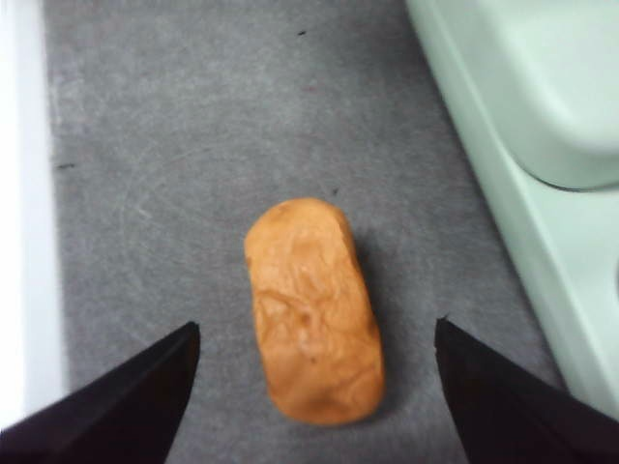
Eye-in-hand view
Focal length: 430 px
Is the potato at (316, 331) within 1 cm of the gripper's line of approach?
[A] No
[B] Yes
[A]
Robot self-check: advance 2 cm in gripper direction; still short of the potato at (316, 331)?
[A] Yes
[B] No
[A]
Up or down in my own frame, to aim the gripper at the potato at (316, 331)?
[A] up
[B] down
[B]
